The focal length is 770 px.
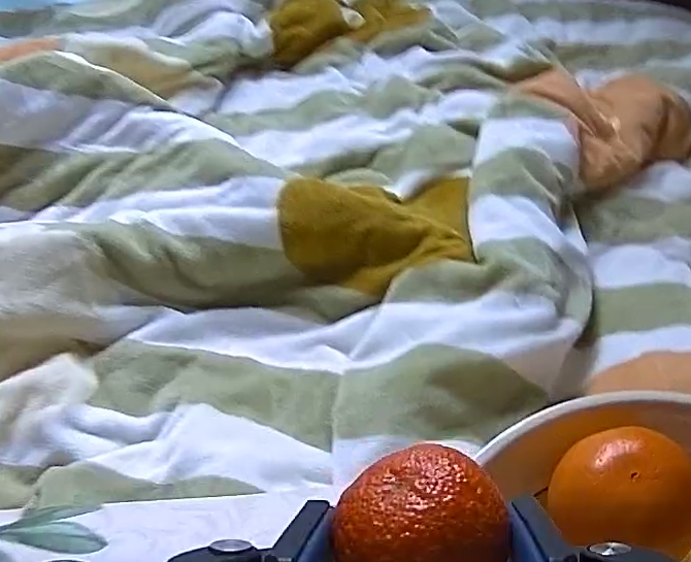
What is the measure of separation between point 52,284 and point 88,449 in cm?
15.6

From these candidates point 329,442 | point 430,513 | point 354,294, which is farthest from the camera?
point 354,294

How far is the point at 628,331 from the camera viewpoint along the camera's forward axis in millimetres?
616

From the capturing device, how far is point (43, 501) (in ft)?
1.628

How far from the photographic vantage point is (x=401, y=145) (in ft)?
2.646

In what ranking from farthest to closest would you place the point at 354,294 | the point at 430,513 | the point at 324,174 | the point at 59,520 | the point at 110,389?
the point at 324,174, the point at 354,294, the point at 110,389, the point at 59,520, the point at 430,513

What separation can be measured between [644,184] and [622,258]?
0.427 ft

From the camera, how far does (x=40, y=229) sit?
25.28 inches

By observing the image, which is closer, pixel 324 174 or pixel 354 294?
pixel 354 294

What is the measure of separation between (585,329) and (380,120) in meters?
0.358

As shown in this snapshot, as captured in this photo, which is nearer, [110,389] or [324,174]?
[110,389]

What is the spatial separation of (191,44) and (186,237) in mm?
394

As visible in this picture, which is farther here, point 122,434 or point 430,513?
point 122,434

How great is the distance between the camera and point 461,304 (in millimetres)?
569

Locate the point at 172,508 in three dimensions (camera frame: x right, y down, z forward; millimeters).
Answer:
(-76, 96, 316)

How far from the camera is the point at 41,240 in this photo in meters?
0.633

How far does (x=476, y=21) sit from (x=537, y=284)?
0.597 metres

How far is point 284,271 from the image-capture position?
2.134 feet

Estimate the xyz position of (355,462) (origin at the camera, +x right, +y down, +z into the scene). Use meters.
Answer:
(0.005, 0.117, 0.487)

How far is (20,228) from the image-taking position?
25.42 inches

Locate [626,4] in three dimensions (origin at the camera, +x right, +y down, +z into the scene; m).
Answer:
(0.455, -0.470, 1.165)

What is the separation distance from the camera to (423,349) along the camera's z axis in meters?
0.519

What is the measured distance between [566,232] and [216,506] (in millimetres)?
475
